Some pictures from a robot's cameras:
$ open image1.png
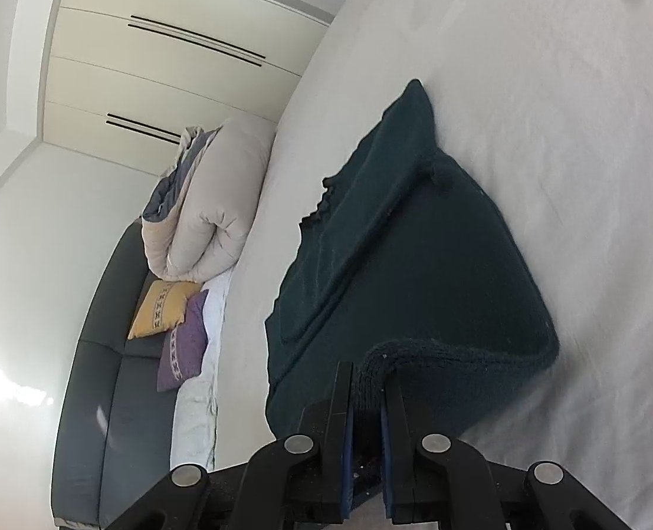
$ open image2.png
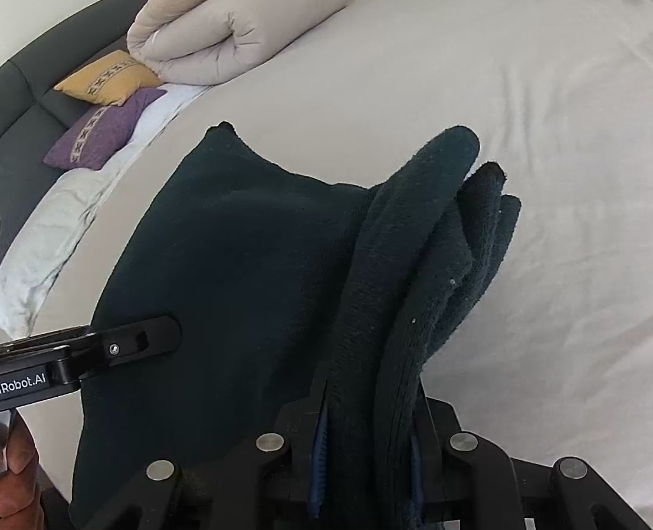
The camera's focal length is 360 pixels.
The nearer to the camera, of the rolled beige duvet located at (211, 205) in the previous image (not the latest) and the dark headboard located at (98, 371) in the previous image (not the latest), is the rolled beige duvet.
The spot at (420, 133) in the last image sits 0.42 m from the camera.
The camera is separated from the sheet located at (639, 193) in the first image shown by 0.14 m.
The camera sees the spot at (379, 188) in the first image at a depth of 0.42 m.
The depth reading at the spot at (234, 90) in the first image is 2.37 m.
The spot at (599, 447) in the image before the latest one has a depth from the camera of 0.14 m.
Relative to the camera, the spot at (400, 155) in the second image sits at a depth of 0.41 m.
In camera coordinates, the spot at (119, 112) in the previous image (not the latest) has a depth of 2.37 m.
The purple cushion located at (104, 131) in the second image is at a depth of 1.04 m.
